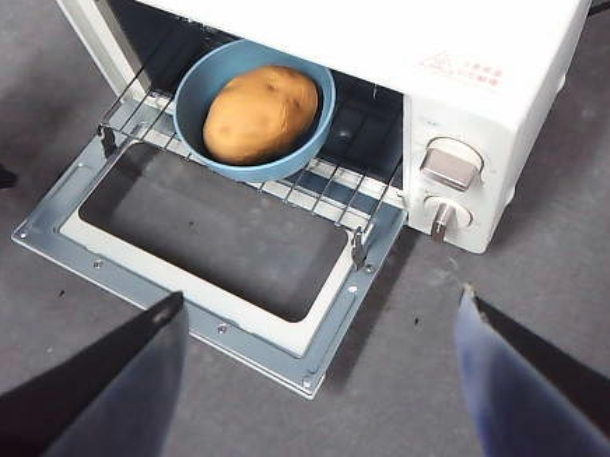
the depth at the blue bowl at pixel x=202, y=85 (cm)? A rough figure will do.
Answer:
47 cm
Depth check: which is nearer the camera, pixel x=396, y=6 or pixel x=213, y=73?
Answer:
pixel x=396, y=6
Please report the distance between the lens and pixel x=6, y=186. Answer in cm. A rough figure will do.
Answer:
57 cm
Can you tell how far pixel x=283, y=278 is from the camera (cm)? A rough figure will do.
Answer:
54 cm
how far away is pixel x=136, y=204 from the camera in this shot
Answer in cm. A rough figure will do.
Answer:
59 cm
How far is it from pixel x=283, y=278 over to the blue bowl at pixel x=202, y=85 (cm)? A rough figure will do.
Answer:
18 cm
What is the depth value of pixel x=4, y=176 (cm)? A rough figure will do.
Answer:
56 cm
